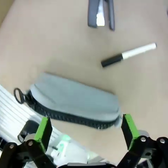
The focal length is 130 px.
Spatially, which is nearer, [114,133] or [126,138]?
[126,138]

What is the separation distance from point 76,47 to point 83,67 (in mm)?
49

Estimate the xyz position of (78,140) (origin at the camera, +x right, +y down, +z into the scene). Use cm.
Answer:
(-1.6, 18.4, 38.9)

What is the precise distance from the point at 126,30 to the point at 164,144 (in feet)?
0.792

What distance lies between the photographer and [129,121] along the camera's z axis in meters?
0.117

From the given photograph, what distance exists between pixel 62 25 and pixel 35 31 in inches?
2.60

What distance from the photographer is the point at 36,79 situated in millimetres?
313

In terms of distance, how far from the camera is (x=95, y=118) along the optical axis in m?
0.247

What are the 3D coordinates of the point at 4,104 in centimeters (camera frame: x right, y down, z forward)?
(-38.3, 10.0, 52.9)

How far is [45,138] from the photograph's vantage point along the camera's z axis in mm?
111

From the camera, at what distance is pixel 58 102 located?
24.9 cm

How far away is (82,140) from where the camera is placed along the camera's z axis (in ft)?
1.274

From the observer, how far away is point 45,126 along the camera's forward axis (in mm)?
118

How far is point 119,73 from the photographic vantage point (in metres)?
0.294

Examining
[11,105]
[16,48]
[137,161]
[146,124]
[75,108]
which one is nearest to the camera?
[137,161]

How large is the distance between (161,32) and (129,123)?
0.813ft

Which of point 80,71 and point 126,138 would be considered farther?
point 80,71

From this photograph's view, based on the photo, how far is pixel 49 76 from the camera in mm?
295

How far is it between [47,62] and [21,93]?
3.72 inches

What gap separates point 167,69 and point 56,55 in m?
0.282

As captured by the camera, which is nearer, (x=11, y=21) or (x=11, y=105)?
(x=11, y=21)

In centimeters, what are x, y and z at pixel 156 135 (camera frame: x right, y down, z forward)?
(25.5, 17.9, 36.8)

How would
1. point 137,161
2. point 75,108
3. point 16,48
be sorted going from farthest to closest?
1. point 16,48
2. point 75,108
3. point 137,161
